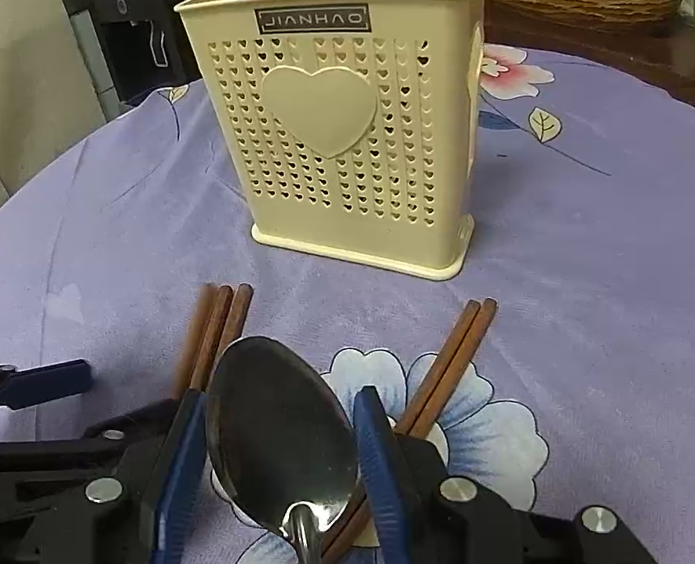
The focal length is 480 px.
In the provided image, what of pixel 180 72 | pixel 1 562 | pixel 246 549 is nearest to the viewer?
pixel 1 562

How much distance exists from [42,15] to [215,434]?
3.475 ft

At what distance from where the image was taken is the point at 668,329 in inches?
8.33

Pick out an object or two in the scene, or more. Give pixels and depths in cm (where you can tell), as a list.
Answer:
- purple tablecloth (640,313): 22.4 cm
- water dispenser (128,7)
- metal spoon (285,438): 11.6 cm
- cream perforated utensil holder (340,121): 21.4 cm

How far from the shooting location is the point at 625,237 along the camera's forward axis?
10.46 inches

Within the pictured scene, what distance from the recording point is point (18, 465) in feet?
0.39

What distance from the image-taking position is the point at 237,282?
27.6cm

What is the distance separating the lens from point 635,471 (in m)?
0.17

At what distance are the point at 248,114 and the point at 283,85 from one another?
3.1cm

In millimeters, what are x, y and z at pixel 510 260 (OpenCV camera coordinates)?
(94, -12, 266)

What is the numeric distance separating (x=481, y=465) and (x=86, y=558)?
16.3 cm

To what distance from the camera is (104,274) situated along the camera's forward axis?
11.51 inches

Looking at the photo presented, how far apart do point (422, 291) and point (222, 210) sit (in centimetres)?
15.5

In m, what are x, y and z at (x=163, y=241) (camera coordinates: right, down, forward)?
(-0.124, -0.027, 0.309)

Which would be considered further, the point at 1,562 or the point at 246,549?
the point at 246,549

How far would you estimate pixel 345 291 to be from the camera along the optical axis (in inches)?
10.35

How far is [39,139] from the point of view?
34.04 inches

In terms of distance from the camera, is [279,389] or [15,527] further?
[279,389]
